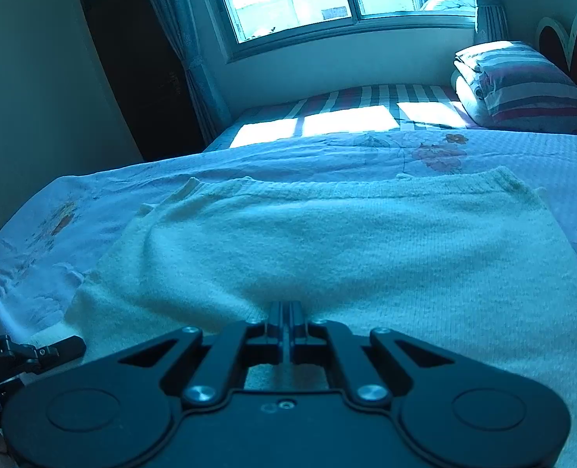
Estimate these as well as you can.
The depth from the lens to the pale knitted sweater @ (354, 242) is 18 cm.
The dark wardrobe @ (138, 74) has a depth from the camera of 183 cm.
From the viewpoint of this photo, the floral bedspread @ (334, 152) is 31 cm away.
